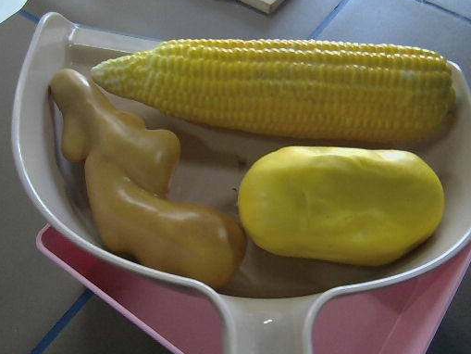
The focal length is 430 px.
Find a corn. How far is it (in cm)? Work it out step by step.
Location: (292, 88)
Edges: (95, 81), (455, 95)
Size in pixels = √((455 − 95)² + (95 − 81)²) = 360 px
Real size ≈ 18.0 cm
Distance = focal length × real size / size in pixels = 430 × 18.0 / 360 = 21.5 cm
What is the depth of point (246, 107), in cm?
21.4
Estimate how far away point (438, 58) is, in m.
0.212
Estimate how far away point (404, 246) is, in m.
0.191
